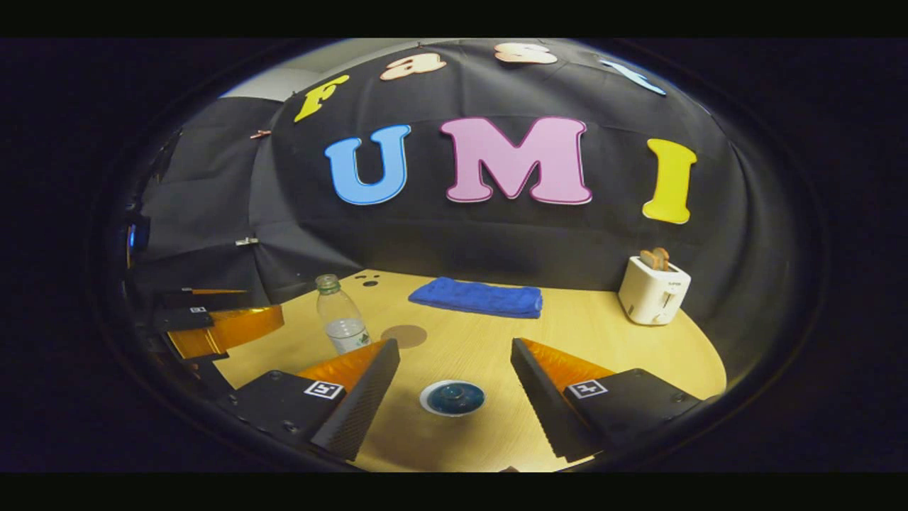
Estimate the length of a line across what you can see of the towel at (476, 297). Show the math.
Physical size ≈ 38.0 cm
Edges: (413, 291), (542, 305)
Apparent size = √((542 - 413)² + (305 - 291)²) = 130 px
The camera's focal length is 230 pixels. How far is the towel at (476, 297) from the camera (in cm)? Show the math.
Depth = focal length × physical size / apparent size = 230 × 38.0 / 130 = 67.2 cm
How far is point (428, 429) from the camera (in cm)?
26.4
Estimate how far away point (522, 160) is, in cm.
49.6
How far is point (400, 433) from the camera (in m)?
0.25
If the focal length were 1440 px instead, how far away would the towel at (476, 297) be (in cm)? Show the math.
Depth = focal length × physical size / apparent size = 1440 × 38.0 / 130 = 420.9 cm
